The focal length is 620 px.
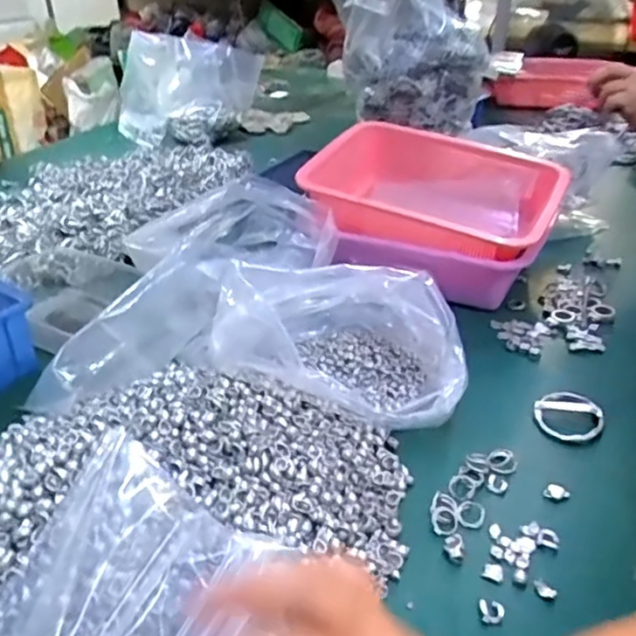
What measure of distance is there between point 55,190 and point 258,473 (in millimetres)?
775

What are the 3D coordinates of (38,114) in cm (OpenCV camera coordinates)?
(-115.6, -84.5, 256.0)

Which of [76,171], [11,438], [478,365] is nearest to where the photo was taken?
[11,438]

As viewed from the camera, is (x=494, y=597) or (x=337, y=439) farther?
(x=337, y=439)

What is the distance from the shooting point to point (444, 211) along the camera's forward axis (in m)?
0.85

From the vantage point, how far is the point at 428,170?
0.83m

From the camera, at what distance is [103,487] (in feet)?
1.44

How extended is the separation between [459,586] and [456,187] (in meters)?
0.54

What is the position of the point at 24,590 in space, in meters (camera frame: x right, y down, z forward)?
(-0.180, 0.167, 0.380)

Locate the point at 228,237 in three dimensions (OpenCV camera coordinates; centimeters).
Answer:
(-12.0, -10.8, 82.8)

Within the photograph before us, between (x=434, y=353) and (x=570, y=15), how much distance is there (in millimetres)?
1407

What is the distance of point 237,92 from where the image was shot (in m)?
1.41

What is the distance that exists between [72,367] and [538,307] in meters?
0.50

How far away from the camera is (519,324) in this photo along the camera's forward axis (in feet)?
2.25

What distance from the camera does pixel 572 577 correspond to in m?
0.43

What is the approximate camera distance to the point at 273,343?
0.55m

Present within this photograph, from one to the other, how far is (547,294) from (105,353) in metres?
0.50

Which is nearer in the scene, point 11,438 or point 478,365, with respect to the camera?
point 11,438

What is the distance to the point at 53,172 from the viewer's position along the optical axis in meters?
1.11

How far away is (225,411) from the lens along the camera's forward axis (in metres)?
0.51

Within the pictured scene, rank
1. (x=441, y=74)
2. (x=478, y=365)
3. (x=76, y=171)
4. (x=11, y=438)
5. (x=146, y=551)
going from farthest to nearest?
(x=76, y=171), (x=441, y=74), (x=478, y=365), (x=11, y=438), (x=146, y=551)

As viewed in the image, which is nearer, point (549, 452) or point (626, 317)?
point (549, 452)

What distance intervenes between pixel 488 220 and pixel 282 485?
48.3cm
